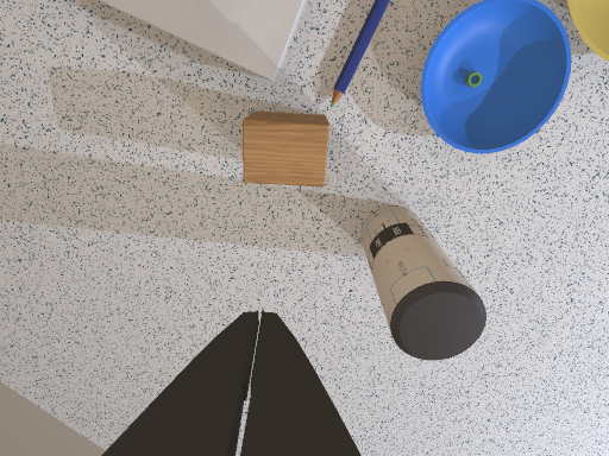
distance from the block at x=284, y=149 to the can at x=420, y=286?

0.118 m.

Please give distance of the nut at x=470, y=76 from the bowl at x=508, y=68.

0.030 m.

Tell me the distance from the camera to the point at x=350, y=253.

0.337 m.

